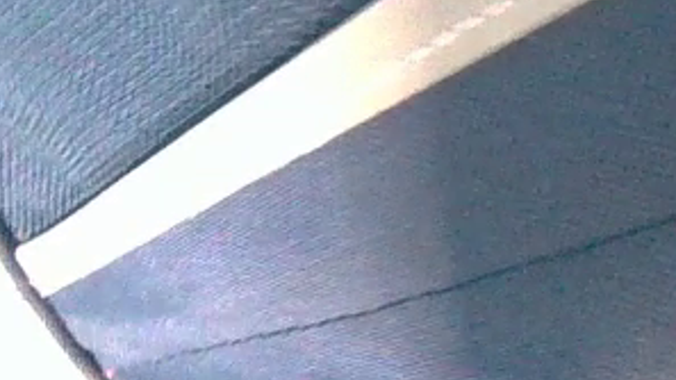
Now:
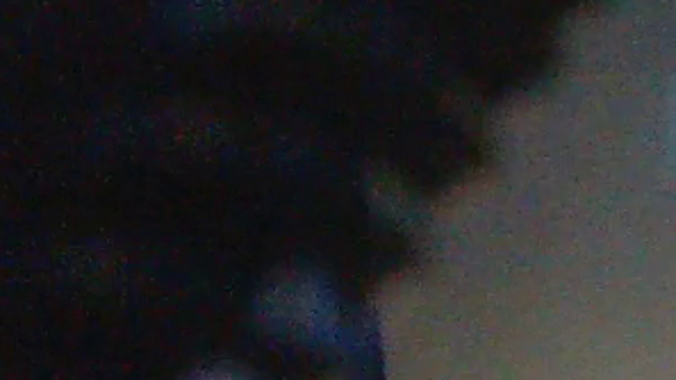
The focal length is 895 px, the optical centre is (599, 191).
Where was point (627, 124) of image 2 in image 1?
out of view
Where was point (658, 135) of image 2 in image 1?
out of view
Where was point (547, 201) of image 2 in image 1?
out of view
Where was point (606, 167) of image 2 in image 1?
out of view
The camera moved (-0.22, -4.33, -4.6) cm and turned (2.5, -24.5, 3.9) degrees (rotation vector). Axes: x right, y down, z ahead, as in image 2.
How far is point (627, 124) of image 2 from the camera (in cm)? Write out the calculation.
Match in image 1: out of view, so can't triangulate
Estimated depth: about 6.3 cm
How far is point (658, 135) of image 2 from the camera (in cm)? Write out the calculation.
Match in image 1: out of view, so can't triangulate
Estimated depth: about 6.3 cm
